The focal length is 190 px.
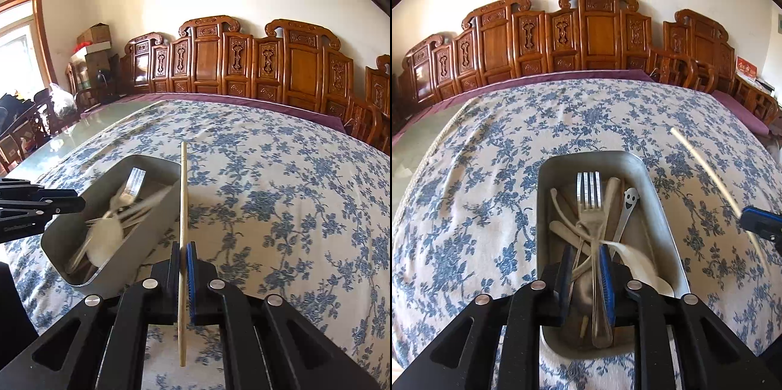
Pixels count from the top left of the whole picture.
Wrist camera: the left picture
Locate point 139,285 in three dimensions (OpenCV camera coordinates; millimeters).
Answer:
(-25, 41, 74)

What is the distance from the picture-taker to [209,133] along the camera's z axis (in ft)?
1.450

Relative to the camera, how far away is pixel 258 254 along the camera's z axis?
203mm

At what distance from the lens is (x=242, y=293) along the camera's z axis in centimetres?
7.2

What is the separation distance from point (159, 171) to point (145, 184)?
40 mm

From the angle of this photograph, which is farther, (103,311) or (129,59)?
(129,59)

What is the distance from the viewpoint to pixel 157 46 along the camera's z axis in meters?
1.252

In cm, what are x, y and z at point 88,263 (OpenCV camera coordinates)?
(-14.1, 9.0, 20.4)

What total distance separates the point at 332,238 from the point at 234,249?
14.8 cm

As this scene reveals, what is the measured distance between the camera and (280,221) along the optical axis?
0.235m

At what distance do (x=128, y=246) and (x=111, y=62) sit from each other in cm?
222.8

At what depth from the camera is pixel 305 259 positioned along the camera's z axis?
0.189 metres

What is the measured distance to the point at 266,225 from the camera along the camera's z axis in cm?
23.3

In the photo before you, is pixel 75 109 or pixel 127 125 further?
pixel 75 109

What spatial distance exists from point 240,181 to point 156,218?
160 mm

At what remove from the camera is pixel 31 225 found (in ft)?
0.320

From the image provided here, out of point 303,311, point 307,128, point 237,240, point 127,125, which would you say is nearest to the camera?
point 303,311

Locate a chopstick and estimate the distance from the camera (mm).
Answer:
[183,192], 146 mm
